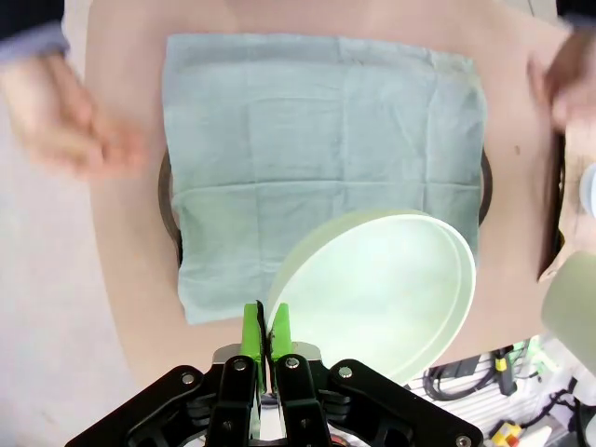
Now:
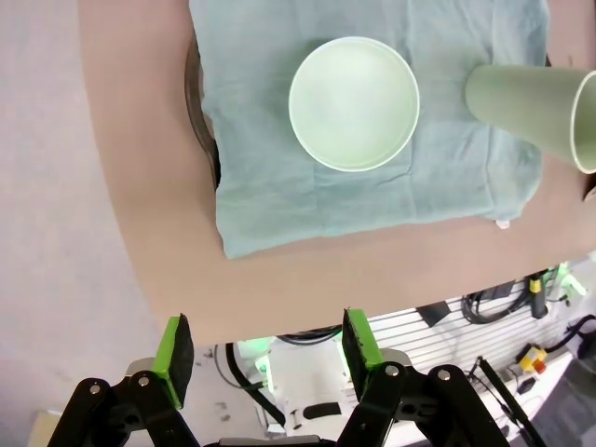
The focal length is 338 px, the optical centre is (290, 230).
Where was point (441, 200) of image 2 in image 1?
hidden
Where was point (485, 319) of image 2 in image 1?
[449, 397]
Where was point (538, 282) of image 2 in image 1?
[503, 361]
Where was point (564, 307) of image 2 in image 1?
[536, 383]
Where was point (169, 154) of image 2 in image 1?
[148, 237]
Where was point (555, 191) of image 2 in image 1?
[501, 275]
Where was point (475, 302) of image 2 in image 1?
[436, 380]
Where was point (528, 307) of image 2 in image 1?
[496, 385]
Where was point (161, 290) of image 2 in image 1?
[136, 343]
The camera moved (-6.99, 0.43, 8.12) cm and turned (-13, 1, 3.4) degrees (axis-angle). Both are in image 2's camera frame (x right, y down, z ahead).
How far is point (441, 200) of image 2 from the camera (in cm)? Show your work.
Match in image 1: hidden, so can't triangulate
Depth by eye ≈ 36.5 cm
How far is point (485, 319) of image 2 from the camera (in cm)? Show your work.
Match in image 1: (449, 397)
Lens distortion: too large to triangulate
Depth by eye ≈ 71.0 cm
